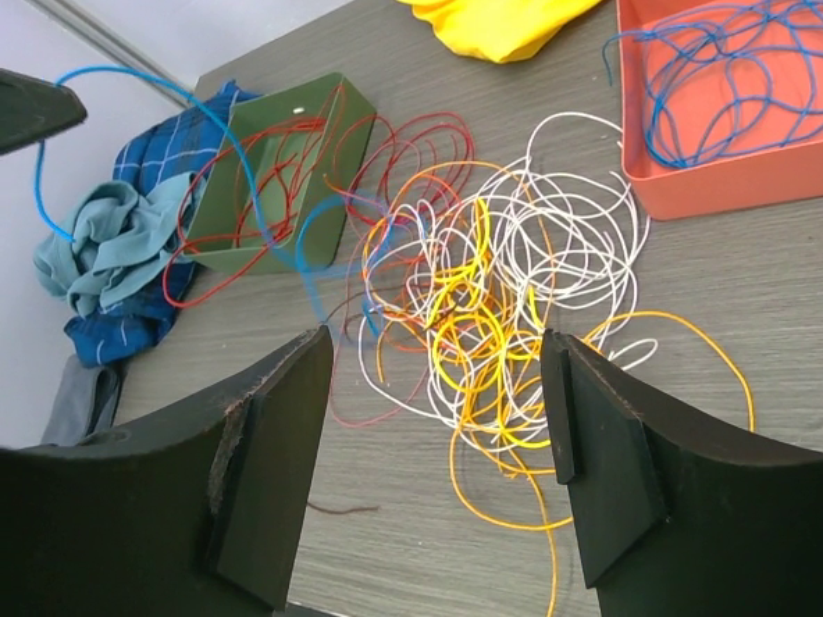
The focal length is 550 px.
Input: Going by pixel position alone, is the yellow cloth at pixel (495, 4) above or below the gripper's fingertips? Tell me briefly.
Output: In the 2D image, the yellow cloth at pixel (495, 4) is above the gripper's fingertips.
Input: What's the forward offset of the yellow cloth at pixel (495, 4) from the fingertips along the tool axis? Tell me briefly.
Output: Something like 0.424 meters.
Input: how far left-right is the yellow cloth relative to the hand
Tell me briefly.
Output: 0.045 meters right.
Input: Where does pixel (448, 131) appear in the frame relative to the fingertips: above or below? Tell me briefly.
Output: Pixel (448, 131) appears above the fingertips in the frame.
